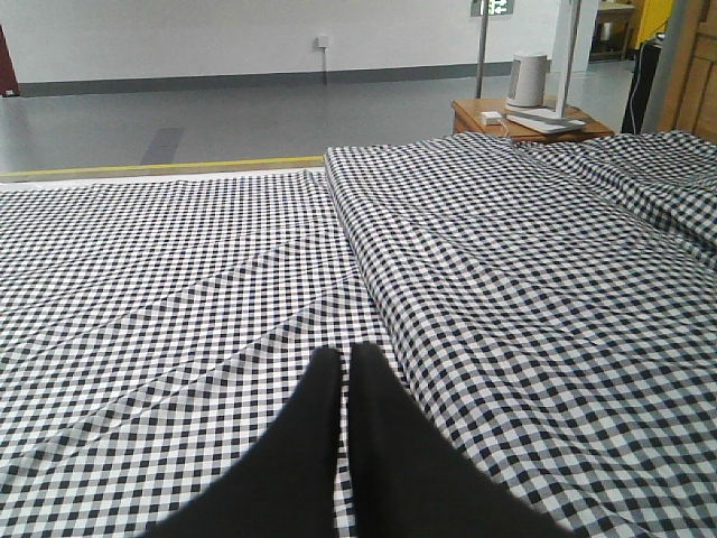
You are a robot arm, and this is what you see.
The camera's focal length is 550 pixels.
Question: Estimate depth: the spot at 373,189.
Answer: 1175 millimeters.

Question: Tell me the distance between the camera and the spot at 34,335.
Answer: 871 millimeters.

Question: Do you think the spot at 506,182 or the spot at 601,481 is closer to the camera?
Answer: The spot at 601,481.

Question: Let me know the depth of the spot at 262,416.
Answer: 710 millimeters.

